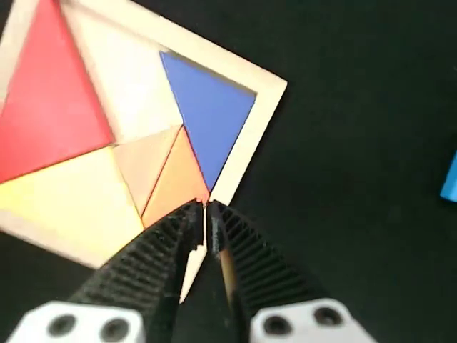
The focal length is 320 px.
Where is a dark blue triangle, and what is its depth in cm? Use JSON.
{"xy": [210, 114], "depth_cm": 15.1}
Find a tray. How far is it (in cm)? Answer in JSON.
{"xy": [268, 90], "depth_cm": 15.1}
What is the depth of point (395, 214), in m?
0.172
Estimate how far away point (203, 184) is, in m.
0.158
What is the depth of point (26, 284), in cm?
17.2
